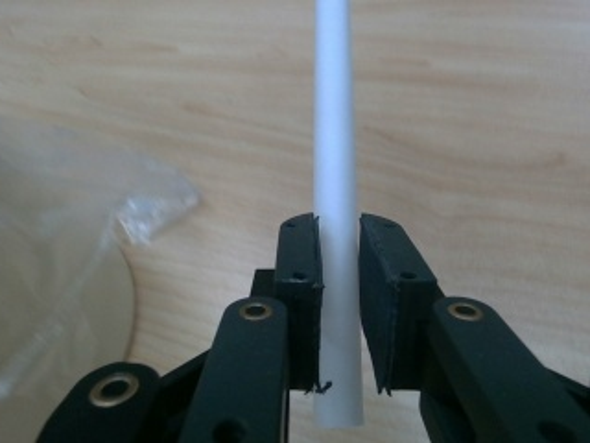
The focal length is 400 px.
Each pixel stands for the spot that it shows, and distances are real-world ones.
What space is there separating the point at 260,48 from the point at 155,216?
140mm

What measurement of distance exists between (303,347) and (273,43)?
24.4 centimetres

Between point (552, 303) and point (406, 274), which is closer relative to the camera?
point (406, 274)

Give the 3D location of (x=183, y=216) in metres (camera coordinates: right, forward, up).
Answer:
(-0.057, 0.208, 0.002)

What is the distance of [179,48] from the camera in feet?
0.950

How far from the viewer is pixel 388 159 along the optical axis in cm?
20.3

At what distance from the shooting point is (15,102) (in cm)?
29.3

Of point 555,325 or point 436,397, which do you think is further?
point 555,325

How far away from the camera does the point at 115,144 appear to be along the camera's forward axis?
0.247 metres

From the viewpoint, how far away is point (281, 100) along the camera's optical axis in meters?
0.240

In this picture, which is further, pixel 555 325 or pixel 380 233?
pixel 555 325

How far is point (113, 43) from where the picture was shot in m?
0.310

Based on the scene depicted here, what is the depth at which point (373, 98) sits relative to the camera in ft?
0.746

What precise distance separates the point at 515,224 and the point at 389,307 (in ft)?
0.417

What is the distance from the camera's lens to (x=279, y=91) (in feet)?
0.805

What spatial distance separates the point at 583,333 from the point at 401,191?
3.63 inches

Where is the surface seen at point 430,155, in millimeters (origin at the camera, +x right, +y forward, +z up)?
(68, 199, 33)

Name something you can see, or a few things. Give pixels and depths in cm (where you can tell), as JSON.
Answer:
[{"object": "clear plastic bag", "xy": [24, 277]}, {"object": "straw", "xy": [334, 139], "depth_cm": 9.3}]
